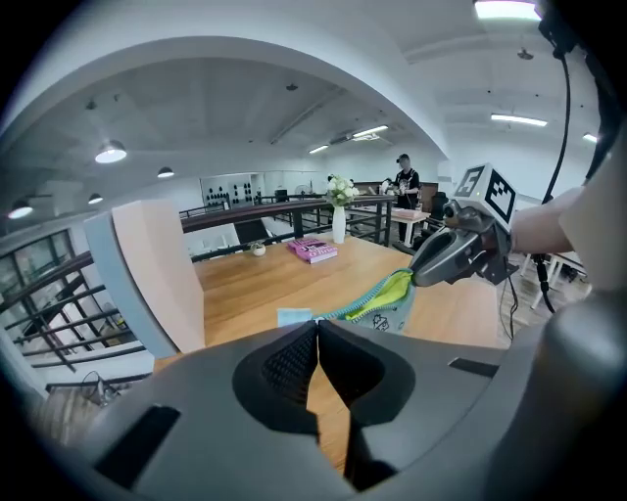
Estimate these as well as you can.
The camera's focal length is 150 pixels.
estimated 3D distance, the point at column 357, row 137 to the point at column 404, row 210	352 cm
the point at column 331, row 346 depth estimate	8 cm
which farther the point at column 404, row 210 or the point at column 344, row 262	the point at column 404, row 210
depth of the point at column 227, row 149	405 cm
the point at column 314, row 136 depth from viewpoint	462 cm
